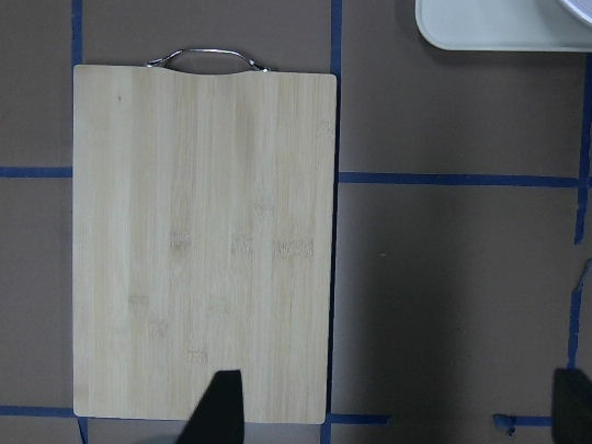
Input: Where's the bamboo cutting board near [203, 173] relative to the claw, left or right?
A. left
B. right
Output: A
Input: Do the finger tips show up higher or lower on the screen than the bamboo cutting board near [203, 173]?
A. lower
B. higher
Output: A
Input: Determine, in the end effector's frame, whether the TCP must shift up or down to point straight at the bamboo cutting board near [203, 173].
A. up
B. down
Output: A
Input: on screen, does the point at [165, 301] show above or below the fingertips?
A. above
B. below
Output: A
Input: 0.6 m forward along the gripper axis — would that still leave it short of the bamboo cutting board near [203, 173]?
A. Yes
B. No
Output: B
